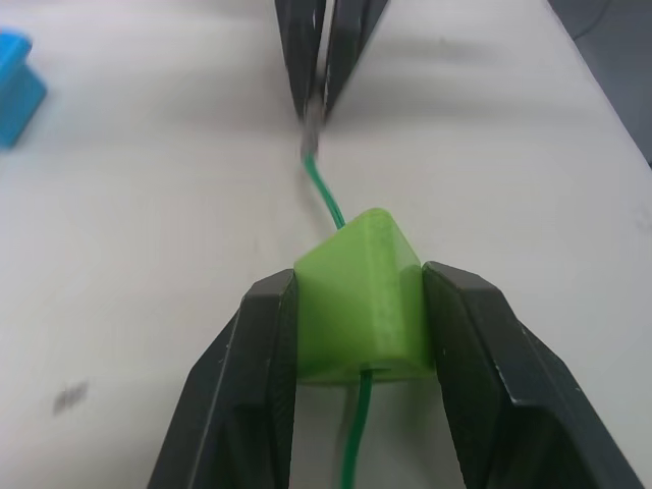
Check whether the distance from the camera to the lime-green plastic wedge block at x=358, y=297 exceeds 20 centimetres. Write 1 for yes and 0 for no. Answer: 0
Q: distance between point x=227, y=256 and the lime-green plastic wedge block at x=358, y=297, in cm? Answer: approx 4.3 centimetres
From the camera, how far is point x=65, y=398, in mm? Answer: Roughly 88 millimetres from the viewpoint.
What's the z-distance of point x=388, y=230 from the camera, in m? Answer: Estimated at 0.087 metres.
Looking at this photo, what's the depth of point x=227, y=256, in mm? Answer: Its depth is about 107 millimetres.
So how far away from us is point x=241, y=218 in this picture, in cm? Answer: Point x=241, y=218 sits about 11.2 centimetres away.
